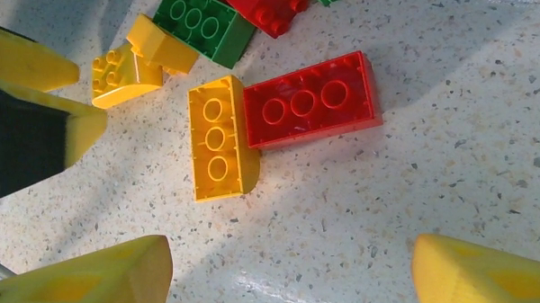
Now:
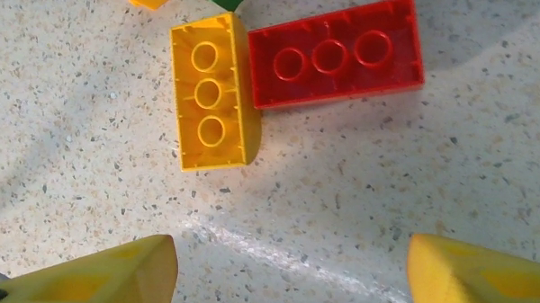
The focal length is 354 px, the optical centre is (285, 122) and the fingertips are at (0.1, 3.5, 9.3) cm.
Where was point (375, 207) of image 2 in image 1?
[354, 228]
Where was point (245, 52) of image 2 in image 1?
[241, 104]
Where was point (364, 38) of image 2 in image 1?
[327, 86]
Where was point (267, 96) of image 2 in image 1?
[258, 137]
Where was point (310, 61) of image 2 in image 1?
[289, 108]
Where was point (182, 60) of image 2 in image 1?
[196, 114]
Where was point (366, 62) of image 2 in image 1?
[330, 105]
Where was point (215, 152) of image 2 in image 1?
[221, 185]
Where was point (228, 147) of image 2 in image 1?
[230, 180]
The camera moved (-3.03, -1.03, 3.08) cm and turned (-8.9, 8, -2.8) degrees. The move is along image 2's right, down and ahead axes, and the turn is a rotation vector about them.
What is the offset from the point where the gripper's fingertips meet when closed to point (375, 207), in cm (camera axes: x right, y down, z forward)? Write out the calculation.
Same point in image 1: (354, 228)
Lens distortion: small
Without the rotation = (354, 228) rotated by (8.9, -8, 2.8) degrees = (299, 171)
Parallax in x = 299 − 375 = -76 px
Pixels from centre = 299 − 285 = 14 px
Depth = (focal length × move right − pixels from centre × move ahead) / parallax = (354 × (-3.03) − 14 × 3.08) / (-76) = (-1072.62 − 43.12) / (-76) = -1115.74 / (-76) = 14.7 cm
Right of the camera = (x − centre x) × depth / focal length = (375 − 285) × 14.7 / 354 = 3.7 cm
Down from the camera = (y − centre y) × depth / focal length = (207 − 122) × 14.7 / 354 = 3.5 cm
Offset = (right, down, depth) − fingertips = (3.7, 3.5, 14.7) − (0.1, 3.5, 9.3) = (3.6, 0.0, 5.4) cm
Is that point where the fingertips would close? no
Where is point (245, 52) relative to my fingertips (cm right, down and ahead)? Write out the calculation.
Same point in image 1: (241, 104)
Lens distortion: small
Without the rotation = (241, 104) rotated by (8.9, -8, 2.8) degrees = (190, 43)
Parallax in x = 190 − 245 = -55 px
Pixels from centre = 190 − 285 = -95 px
Depth = (focal length × move right − pixels from centre × move ahead) / parallax = (354 × (-3.03) − (-95) × 3.08) / (-55) = (-1072.62 − (-292.6)) / (-55) = -780.02 / (-55) = 14.2 cm
Right of the camera = (x − centre x) × depth / focal length = (245 − 285) × 14.2 / 354 = -1.6 cm
Down from the camera = (y − centre y) × depth / focal length = (52 − 122) × 14.2 / 354 = -2.8 cm
Offset = (right, down, depth) − fingertips = (-1.6, -2.8, 14.2) − (0.1, 3.5, 9.3) = (-1.7, -6.3, 4.9) cm
Is that point where the fingertips would close? no
